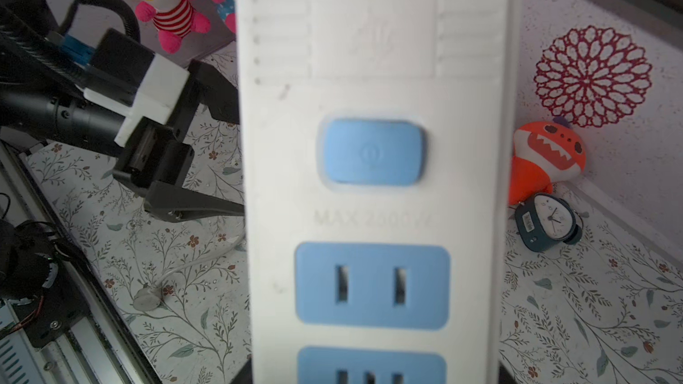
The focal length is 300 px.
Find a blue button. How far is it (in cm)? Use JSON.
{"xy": [374, 151], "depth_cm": 5.8}
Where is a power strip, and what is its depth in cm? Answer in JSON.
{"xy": [380, 38], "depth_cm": 5.6}
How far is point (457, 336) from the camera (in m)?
0.060
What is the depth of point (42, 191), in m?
0.541
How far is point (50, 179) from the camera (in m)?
0.551
